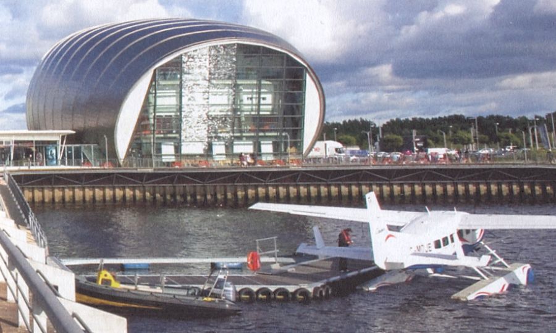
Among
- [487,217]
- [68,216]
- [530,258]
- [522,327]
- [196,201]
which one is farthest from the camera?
[196,201]

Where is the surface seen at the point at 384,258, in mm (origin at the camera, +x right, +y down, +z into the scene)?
(3533, 3041, 25625)

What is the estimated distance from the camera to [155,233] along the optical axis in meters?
47.4

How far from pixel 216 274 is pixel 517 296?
10.9 metres

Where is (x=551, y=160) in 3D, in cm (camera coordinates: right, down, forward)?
(2634, -62, 7431)

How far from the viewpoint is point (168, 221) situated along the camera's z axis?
54.1 metres

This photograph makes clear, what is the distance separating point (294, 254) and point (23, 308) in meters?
28.5

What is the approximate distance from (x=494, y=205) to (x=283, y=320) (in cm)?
4399

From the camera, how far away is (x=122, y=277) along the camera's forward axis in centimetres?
2762

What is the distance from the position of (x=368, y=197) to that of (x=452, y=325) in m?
5.45

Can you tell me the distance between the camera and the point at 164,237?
45.5 metres

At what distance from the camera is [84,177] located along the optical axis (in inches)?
2766

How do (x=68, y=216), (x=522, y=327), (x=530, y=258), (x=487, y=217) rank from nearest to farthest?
1. (x=522, y=327)
2. (x=487, y=217)
3. (x=530, y=258)
4. (x=68, y=216)

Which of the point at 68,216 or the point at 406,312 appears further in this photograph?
the point at 68,216

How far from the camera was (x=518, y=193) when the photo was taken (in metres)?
67.9

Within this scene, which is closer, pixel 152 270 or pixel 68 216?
pixel 152 270

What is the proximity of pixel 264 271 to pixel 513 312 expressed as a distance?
9.48 m

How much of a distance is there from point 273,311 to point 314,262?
7.11 m

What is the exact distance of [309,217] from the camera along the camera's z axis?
2216 inches

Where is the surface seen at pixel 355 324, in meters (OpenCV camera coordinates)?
(2.36, 4.80, 23.50)

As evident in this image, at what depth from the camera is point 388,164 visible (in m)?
72.4

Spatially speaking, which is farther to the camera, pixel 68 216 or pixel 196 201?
pixel 196 201

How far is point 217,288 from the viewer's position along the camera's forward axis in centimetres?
2603
